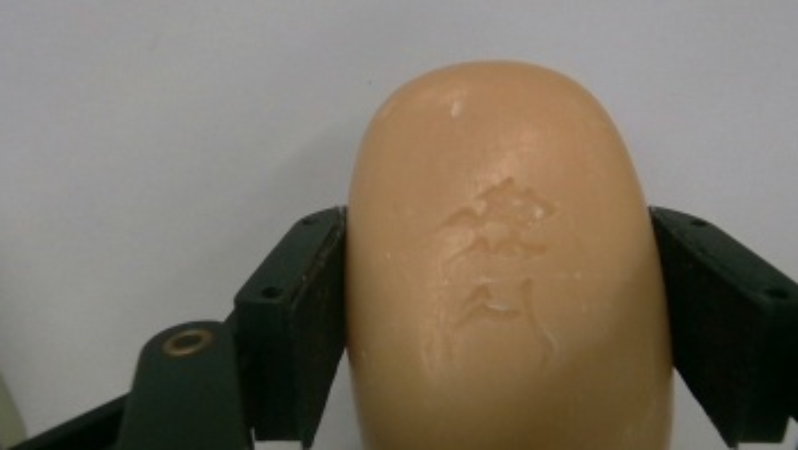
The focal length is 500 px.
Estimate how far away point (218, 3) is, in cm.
18.7
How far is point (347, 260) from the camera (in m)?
0.088
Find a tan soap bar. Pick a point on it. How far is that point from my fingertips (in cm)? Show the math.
Where the fingertips would meet: at (487, 246), depth ≈ 11.4 cm
Tan soap bar: at (510, 345), depth ≈ 7.3 cm
Ahead = object depth − fingertip depth = 7.3 − 11.4 = -4.1 cm
Right of the fingertips ≈ 0.0 cm
Down from the fingertips ≈ 1.2 cm
Total distance = √(ahead² + right² + down²) = √((-4.1)² + 0.0² + 1.2²) = 4.3 cm
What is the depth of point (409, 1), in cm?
18.7
